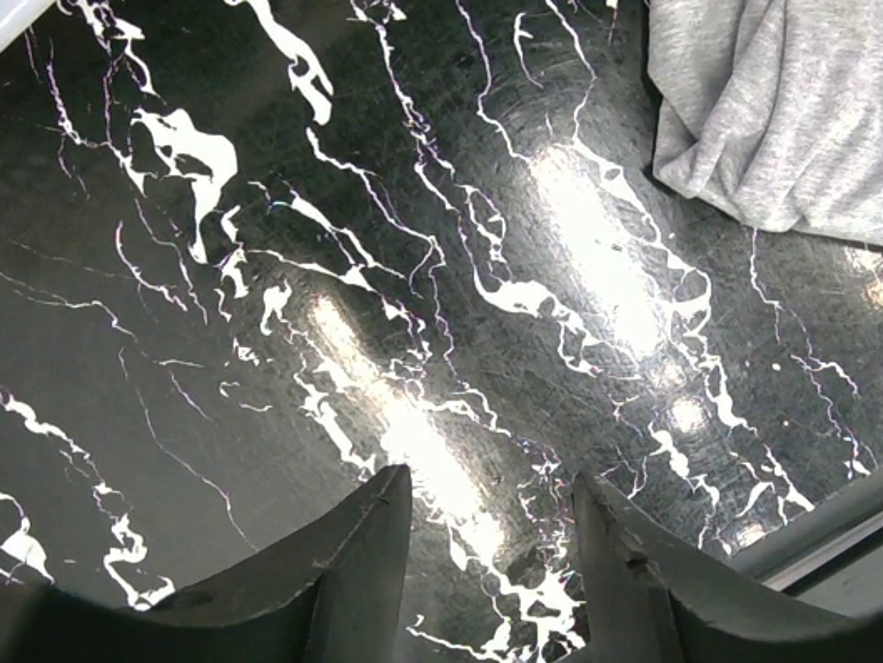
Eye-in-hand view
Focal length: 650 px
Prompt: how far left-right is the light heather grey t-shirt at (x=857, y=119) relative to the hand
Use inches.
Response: It comes to 5.8 inches to the right.

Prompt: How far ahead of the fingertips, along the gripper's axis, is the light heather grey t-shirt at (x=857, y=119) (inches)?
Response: About 7.2 inches, forward only.

